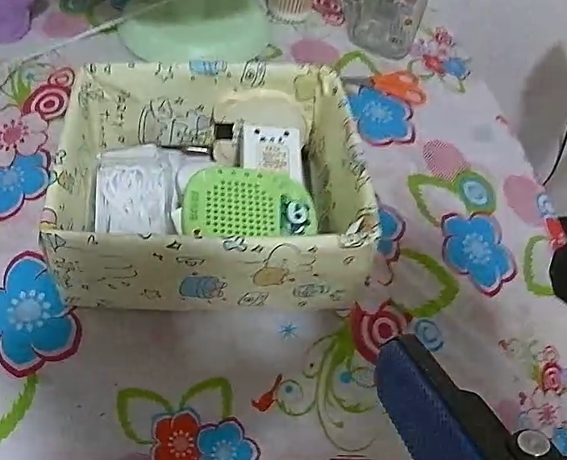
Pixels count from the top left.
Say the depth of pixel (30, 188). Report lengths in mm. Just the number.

370

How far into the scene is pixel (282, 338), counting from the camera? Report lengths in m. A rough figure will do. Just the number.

0.35

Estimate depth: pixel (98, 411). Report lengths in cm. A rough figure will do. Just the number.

29

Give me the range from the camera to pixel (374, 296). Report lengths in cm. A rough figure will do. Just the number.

38

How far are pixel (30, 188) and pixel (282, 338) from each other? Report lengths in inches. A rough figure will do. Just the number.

9

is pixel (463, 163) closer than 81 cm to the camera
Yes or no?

Yes.

